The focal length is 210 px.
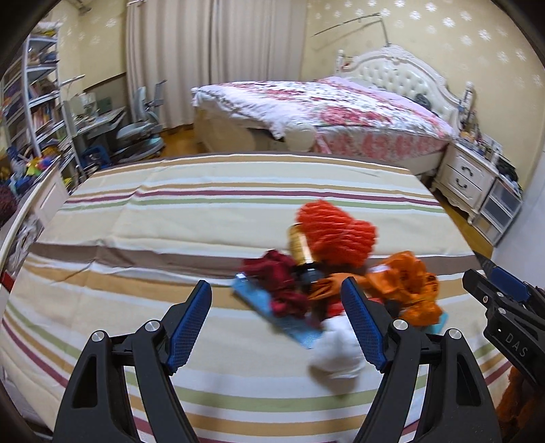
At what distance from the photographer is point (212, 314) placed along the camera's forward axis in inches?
6.49

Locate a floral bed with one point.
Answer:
(324, 112)

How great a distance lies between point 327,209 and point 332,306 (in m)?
0.087

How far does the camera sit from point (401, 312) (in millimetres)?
149

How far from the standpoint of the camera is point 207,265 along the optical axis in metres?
0.203

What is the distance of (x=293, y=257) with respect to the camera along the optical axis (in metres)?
0.198

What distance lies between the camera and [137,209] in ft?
0.881

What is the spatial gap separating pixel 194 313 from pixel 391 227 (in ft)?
0.855

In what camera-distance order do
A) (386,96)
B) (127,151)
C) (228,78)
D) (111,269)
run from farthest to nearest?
1. (228,78)
2. (127,151)
3. (386,96)
4. (111,269)

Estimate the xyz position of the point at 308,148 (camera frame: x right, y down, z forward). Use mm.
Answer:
(109, -221, 606)

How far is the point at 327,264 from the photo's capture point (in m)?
0.187

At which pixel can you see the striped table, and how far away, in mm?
(170, 218), 256 mm

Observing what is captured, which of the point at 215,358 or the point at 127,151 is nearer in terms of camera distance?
the point at 215,358

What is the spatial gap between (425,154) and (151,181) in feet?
5.120

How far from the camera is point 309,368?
0.434ft

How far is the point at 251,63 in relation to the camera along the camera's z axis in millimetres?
2261

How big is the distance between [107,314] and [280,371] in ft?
0.579

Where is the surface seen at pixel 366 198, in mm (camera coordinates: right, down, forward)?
(144, -37, 300)

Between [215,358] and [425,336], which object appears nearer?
[425,336]
